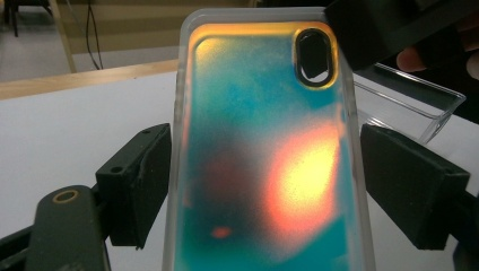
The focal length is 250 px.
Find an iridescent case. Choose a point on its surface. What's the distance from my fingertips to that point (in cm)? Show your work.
Where the fingertips would meet: pixel (261, 139), depth ≈ 11.2 cm
Iridescent case: pixel (268, 211), depth ≈ 8.2 cm
Ahead = object depth - fingertip depth = 8.2 - 11.2 = -3.0 cm
Right of the fingertips ≈ 0.0 cm
Down from the fingertips ≈ 2.3 cm
Distance = sqrt(ahead^2 + right^2 + down^2) = sqrt((-3.0)^2 + 0.0^2 + 2.3^2) = 3.8 cm
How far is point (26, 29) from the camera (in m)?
1.793
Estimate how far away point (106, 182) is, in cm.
6.5
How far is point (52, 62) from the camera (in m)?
1.461
